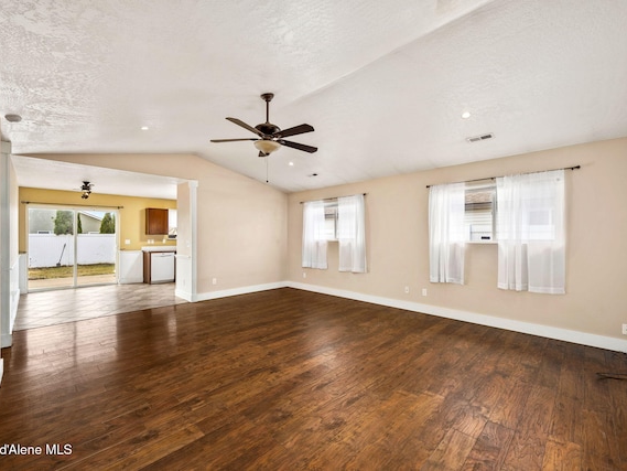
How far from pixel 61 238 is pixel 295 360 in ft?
24.9

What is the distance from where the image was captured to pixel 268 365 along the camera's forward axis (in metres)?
3.01

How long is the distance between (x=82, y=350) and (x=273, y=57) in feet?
12.4

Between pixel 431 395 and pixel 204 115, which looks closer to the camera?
pixel 431 395

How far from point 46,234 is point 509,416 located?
961cm

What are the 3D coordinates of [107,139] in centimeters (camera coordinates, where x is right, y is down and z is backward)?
(-282, -131, -394)

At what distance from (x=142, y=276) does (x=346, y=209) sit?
6123 mm

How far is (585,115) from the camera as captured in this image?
3125 millimetres

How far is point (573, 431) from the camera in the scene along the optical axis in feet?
6.64

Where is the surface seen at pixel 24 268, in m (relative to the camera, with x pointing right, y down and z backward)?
(-6.52, 0.74, -6.49)

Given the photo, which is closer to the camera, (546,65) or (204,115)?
(546,65)

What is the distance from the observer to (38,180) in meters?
5.83

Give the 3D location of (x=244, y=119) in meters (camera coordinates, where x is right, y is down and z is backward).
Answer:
(-0.88, -1.46, -3.66)

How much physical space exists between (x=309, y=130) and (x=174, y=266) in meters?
7.04

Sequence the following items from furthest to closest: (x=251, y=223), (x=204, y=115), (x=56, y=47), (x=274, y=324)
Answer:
(x=251, y=223) → (x=274, y=324) → (x=204, y=115) → (x=56, y=47)

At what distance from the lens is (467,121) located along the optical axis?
11.4ft

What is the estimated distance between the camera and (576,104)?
296 centimetres

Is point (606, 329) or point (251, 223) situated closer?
point (606, 329)

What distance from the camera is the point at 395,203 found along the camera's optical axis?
5.51 metres

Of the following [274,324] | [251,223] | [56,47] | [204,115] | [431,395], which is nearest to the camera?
[56,47]

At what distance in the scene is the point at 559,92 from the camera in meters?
2.80

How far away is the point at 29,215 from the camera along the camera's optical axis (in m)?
6.76

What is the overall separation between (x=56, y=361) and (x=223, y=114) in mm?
3266
